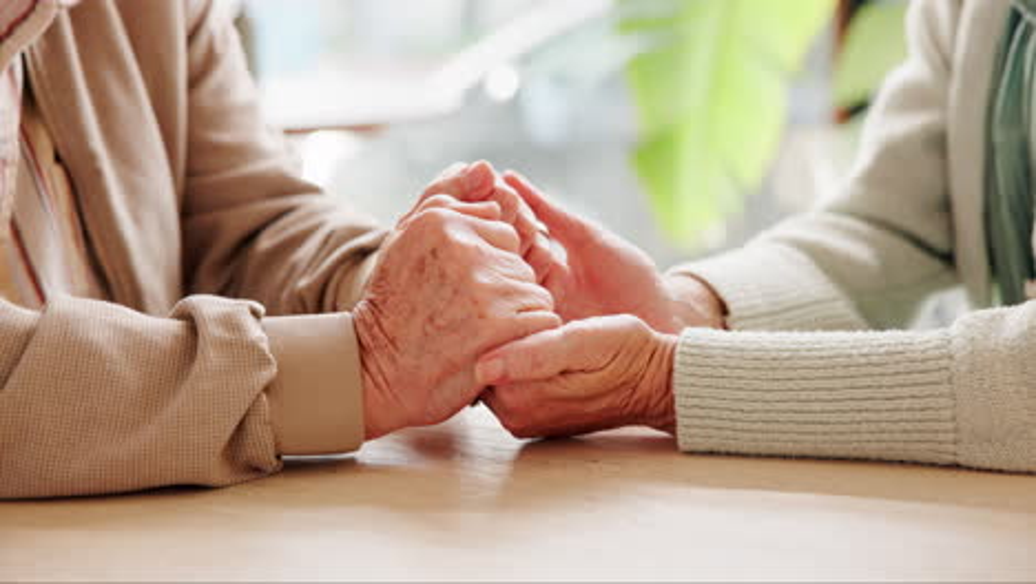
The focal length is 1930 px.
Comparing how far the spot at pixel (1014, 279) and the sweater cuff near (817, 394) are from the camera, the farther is the spot at pixel (1014, 279).
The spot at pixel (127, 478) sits 87.7 centimetres from the camera.
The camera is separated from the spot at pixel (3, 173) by 99.4 centimetres.
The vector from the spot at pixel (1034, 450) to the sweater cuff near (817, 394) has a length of 10.4 centimetres.
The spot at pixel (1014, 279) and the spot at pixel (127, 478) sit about 56.2 centimetres from each other.
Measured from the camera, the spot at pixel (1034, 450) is 88.6 centimetres away.
